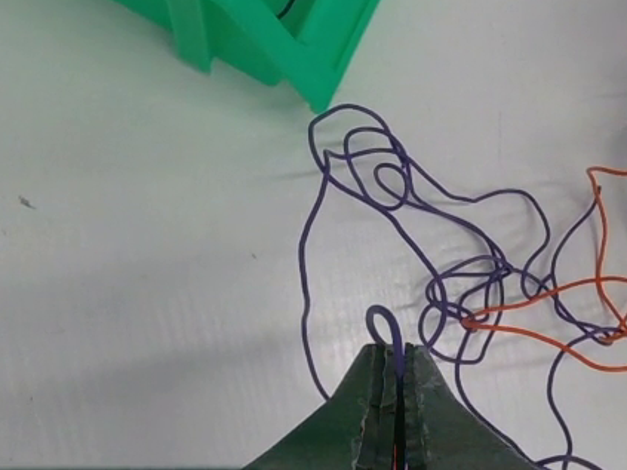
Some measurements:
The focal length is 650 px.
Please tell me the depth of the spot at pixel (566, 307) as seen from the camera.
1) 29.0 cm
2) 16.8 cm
1)
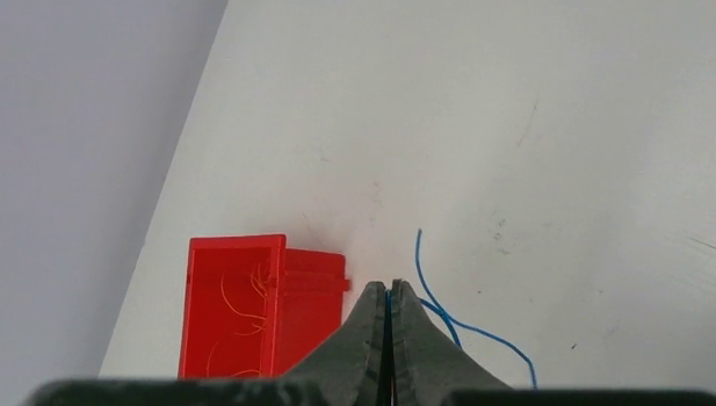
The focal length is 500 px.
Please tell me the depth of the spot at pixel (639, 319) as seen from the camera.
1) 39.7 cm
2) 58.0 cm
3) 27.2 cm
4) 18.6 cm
3)
